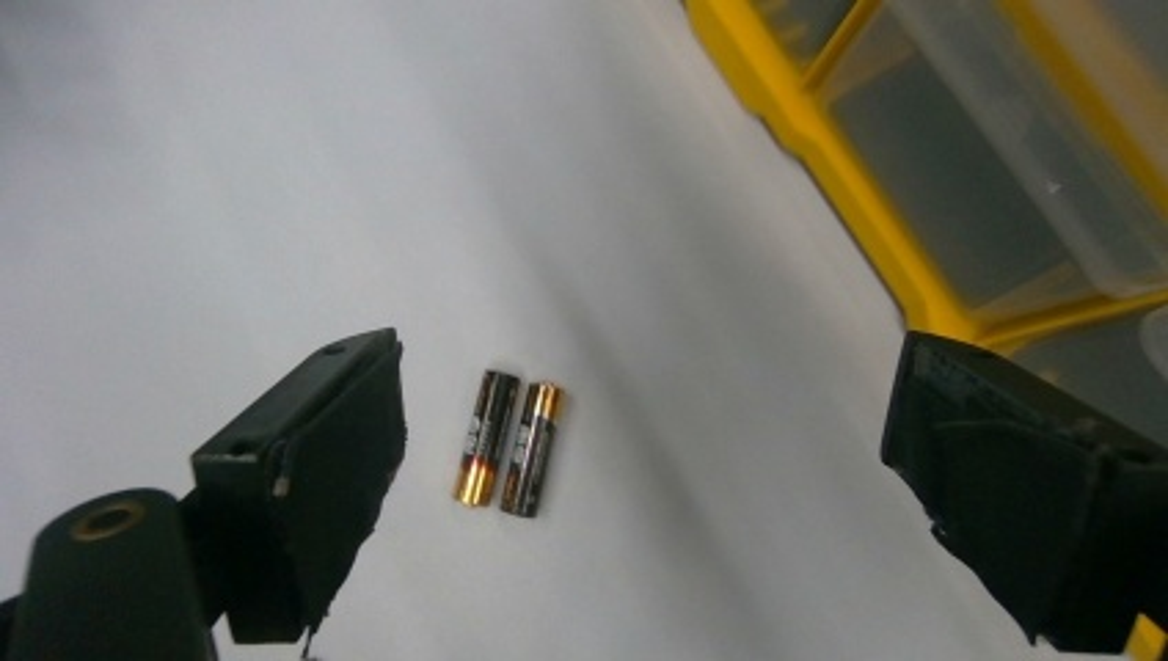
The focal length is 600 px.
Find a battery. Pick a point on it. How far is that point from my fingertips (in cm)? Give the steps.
Where the fingertips would meet: pixel (630, 364), depth ≈ 11.2 cm
Battery: pixel (499, 384), depth ≈ 22.8 cm
Forward = object depth - fingertip depth = 22.8 - 11.2 = 11.6 cm
Right of the fingertips ≈ -4.0 cm
Down from the fingertips ≈ 1.4 cm
Distance = √(forward² + right² + down²) = √(11.6² + (-4.0)² + 1.4²) = 12.3 cm
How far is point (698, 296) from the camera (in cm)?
25.0
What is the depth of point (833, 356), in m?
0.25
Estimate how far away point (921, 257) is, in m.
0.23
